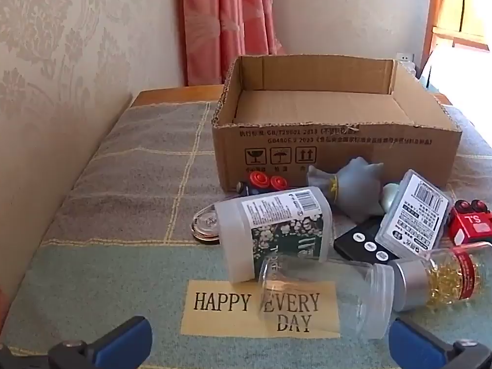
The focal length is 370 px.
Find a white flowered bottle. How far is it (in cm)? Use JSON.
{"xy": [287, 222], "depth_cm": 25.9}
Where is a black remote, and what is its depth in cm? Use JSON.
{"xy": [357, 244], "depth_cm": 30.9}
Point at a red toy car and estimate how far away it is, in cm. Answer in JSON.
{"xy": [471, 222], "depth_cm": 30.0}
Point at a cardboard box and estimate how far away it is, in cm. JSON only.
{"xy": [287, 114], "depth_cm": 47.2}
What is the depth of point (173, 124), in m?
0.474
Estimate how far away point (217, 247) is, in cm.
32.1
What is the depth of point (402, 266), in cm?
24.8
